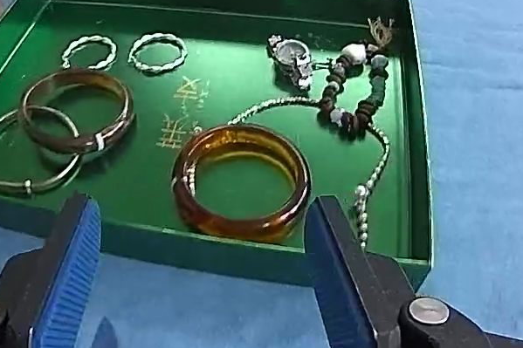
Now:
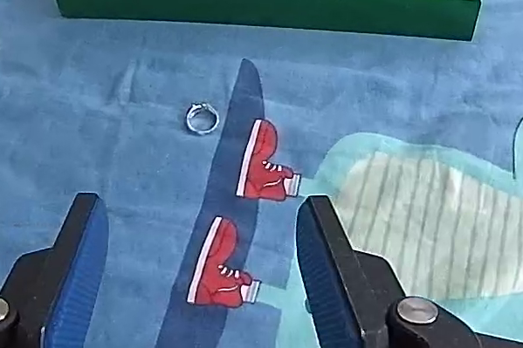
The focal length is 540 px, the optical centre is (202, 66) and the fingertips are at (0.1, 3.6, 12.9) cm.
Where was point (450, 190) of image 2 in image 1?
out of view
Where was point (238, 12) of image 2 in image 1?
[107, 246]
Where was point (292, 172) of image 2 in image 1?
out of view
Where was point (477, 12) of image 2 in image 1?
[424, 278]
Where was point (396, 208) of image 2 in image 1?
out of view
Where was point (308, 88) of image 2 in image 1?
out of view
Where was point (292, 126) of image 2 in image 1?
out of view
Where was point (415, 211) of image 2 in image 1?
out of view
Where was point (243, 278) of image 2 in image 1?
out of view
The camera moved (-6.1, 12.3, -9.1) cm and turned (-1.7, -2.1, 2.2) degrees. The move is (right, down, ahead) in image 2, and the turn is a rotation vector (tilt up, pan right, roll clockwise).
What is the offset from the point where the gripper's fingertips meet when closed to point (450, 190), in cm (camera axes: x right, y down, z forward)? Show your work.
Same point in image 1: out of view, so can't triangulate
Estimated depth ~ 25.4 cm
Right of the camera ~ 12.8 cm
Down from the camera ~ 6.4 cm
From the fingertips = (right, down, depth) - fingertips = (12.8, 6.4, 25.4) - (0.1, 3.6, 12.9) = (12.7, 2.8, 12.5) cm
Would closing now pinch that exact spot? no
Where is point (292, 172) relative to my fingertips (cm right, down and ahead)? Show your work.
Same point in image 1: out of view, so can't triangulate
Estimated depth ~ 27.8 cm
Right of the camera ~ 4.8 cm
Down from the camera ~ 5.6 cm
From the fingertips = (right, down, depth) - fingertips = (4.8, 5.6, 27.8) - (0.1, 3.6, 12.9) = (4.7, 2.0, 14.9) cm
Would closing now pinch that exact spot? no
